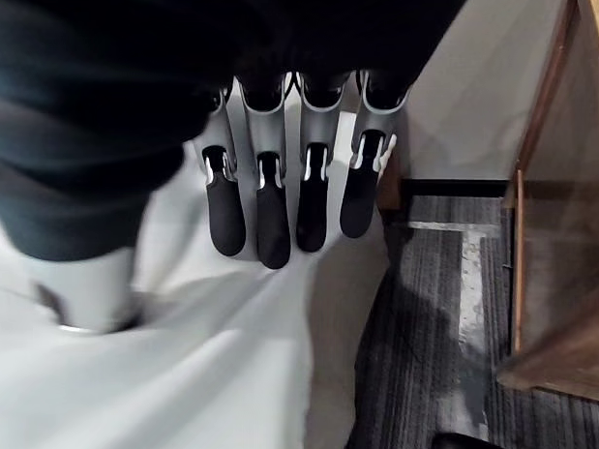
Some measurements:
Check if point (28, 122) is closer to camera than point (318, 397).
yes
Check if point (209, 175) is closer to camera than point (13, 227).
no
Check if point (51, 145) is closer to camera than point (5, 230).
yes
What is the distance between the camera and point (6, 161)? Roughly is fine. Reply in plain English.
The z-distance from the camera to point (6, 161) is 8 centimeters.
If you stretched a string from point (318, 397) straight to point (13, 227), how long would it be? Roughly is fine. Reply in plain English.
Point (318, 397) and point (13, 227) sit about 18 centimeters from each other.
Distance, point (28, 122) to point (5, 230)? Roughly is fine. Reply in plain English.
The vector from point (28, 122) to point (5, 230) has a length of 7 centimeters.
